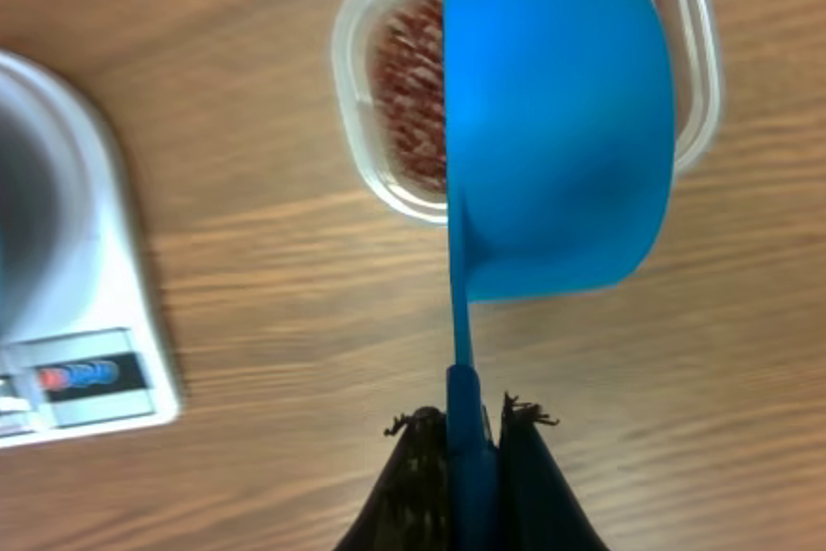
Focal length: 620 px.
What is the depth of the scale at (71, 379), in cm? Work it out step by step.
True span ~ 21.4 cm
Edge pixels: (28, 61), (40, 441)
Apparent span = sqrt((40 - 28)**2 + (441 - 61)**2) = 380 px
Depth = focal length * true span / apparent span = 620 * 21.4 / 380 = 34.9 cm
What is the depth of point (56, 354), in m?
0.339
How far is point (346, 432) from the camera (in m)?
0.360
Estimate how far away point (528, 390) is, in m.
0.352
